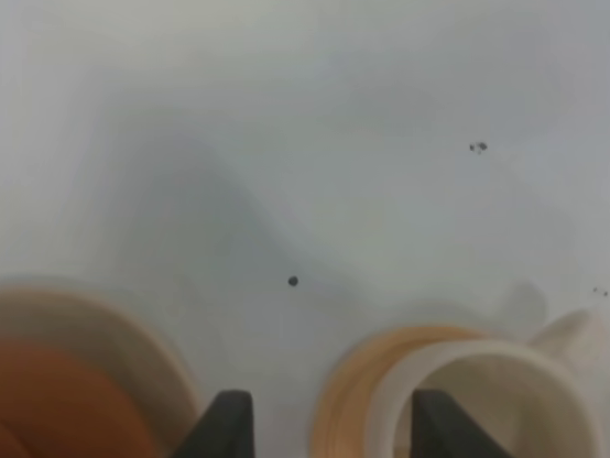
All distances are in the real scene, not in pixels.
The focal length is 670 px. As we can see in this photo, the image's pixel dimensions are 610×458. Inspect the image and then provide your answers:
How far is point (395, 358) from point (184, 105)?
0.097 m

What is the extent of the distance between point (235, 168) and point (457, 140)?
6.6 centimetres

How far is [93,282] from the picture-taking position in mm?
197

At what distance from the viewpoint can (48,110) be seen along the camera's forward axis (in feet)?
0.667

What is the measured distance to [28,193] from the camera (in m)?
0.200

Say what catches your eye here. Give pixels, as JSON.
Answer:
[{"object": "teapot", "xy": [39, 426]}]

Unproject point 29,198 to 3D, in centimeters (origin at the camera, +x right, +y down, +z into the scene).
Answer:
(-8.1, -0.9, 20.0)

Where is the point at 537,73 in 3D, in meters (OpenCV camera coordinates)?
(0.069, -0.046, 0.200)

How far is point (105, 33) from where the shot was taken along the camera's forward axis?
20.6 cm

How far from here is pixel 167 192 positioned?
0.199 meters

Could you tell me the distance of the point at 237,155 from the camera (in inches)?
7.85

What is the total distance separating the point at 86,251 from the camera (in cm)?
19.8

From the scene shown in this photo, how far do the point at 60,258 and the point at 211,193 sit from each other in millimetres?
48

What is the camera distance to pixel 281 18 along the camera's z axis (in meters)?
0.205

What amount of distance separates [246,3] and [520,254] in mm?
111
